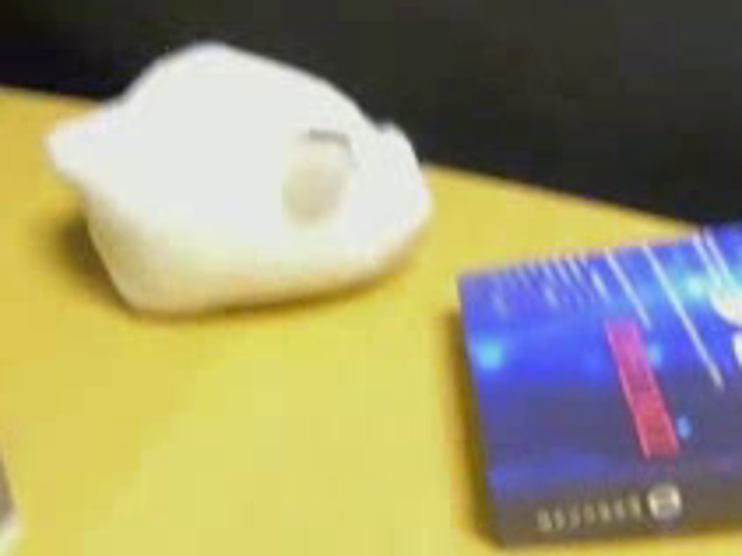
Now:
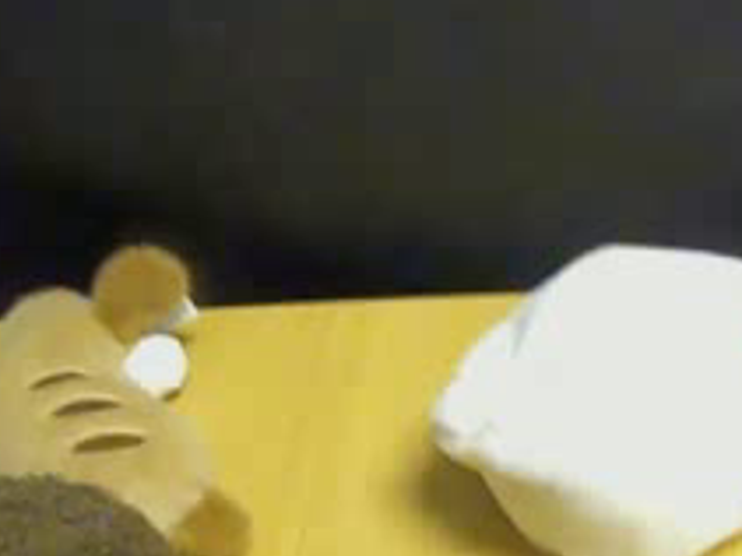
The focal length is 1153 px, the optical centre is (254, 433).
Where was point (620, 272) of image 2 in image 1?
[210, 67]
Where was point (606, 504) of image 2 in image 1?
[141, 241]
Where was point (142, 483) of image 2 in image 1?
out of view
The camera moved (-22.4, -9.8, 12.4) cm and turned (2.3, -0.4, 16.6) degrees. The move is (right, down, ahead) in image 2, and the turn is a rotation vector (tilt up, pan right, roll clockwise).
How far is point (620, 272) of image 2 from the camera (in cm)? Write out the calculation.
Match in image 1: (210, 67)
Lens distortion: too large to triangulate
Estimated depth: about 44.7 cm
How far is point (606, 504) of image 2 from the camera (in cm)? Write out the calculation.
Match in image 1: (141, 241)
Lens distortion: too large to triangulate
Estimated depth: about 43.0 cm
